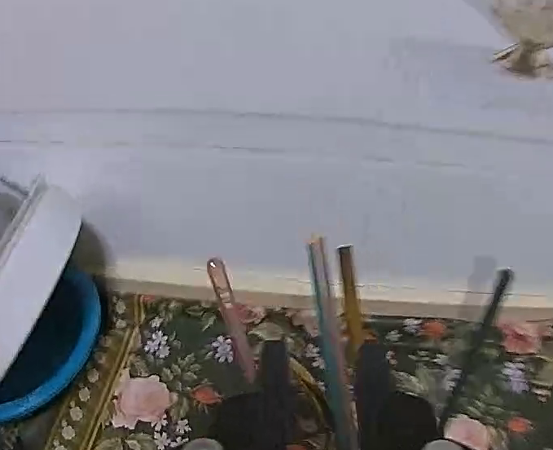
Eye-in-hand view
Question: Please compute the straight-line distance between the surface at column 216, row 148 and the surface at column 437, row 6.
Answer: roughly 0.194 m

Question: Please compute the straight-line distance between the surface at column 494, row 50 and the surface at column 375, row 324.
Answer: roughly 0.259 m

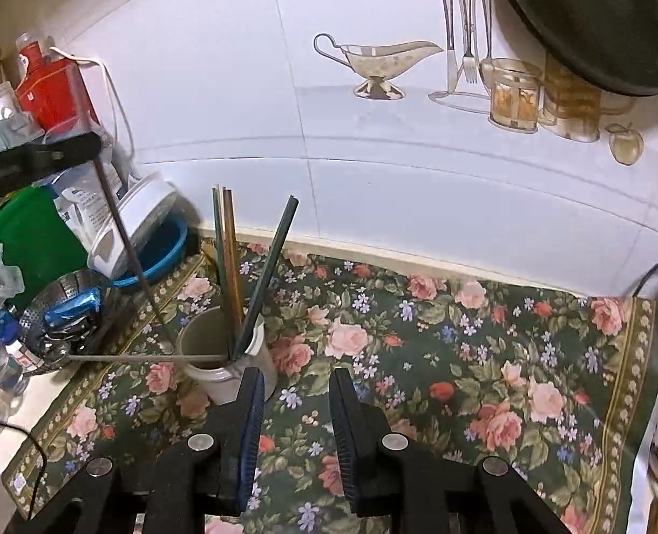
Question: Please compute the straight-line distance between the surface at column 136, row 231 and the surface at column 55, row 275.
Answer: roughly 0.213 m

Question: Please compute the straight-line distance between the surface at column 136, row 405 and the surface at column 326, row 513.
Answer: roughly 0.274 m

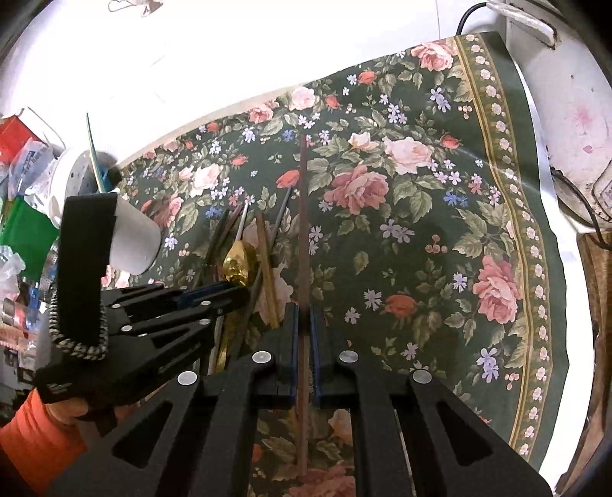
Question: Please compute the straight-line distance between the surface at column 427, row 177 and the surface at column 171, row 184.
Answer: roughly 0.363 m

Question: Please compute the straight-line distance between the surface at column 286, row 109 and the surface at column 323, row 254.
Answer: roughly 0.237 m

